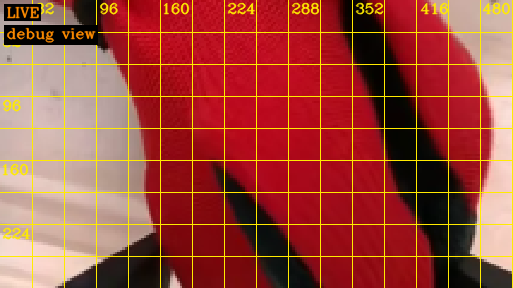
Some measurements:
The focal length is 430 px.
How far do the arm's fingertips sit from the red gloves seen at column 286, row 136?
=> 5.1 centimeters away.
